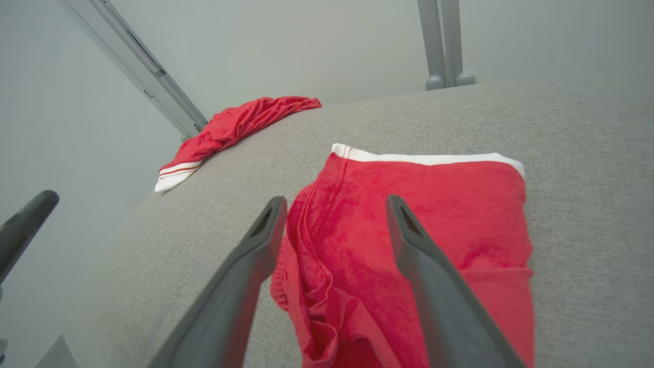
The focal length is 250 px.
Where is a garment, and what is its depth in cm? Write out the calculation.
Location: (241, 120)
Edges: (160, 169), (294, 96)
Size in pixels = √((294 − 160)² + (169 − 96)²) = 153 px
Real size ≈ 30.7 cm
Distance = focal length × real size ÷ size in pixels = 250 × 30.7 ÷ 153 = 50.2 cm
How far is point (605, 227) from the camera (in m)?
0.153
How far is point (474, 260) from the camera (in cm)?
14.1
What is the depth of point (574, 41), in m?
0.448
